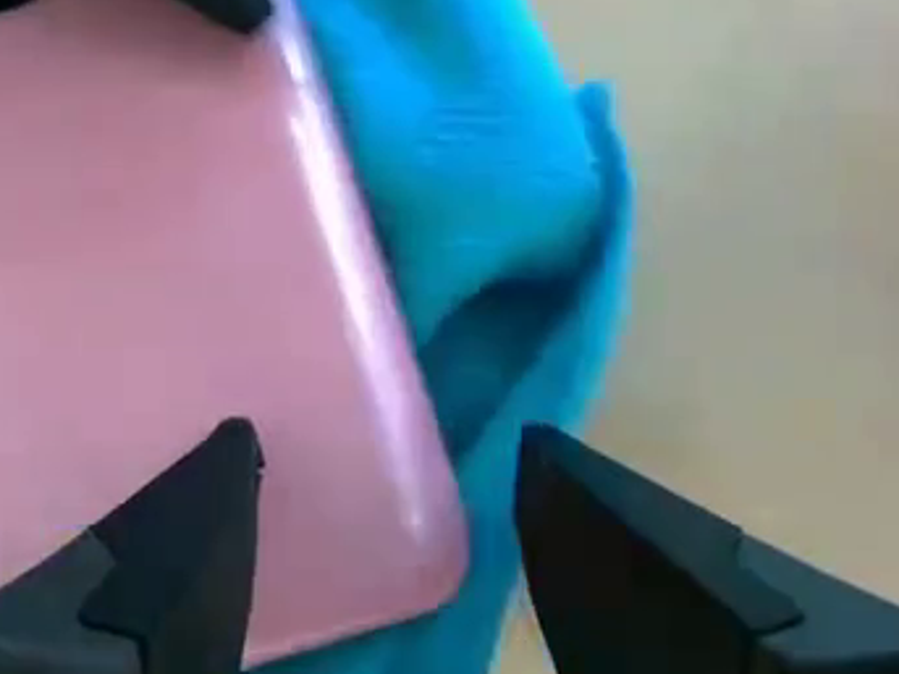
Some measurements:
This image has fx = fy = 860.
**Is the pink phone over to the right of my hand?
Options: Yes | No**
No

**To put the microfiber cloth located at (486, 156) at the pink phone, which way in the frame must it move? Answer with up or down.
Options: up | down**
down

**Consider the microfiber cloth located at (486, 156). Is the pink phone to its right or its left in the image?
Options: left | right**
left

